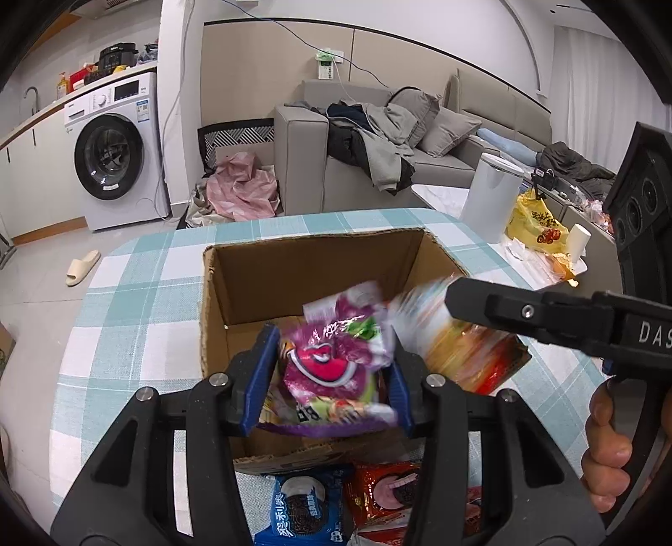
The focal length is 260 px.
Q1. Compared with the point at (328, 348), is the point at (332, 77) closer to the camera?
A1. no

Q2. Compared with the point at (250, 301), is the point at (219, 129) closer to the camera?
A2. no

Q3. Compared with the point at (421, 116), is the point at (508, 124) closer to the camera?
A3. no

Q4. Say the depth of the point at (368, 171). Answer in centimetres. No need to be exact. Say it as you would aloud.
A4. one hundred thirty-one centimetres

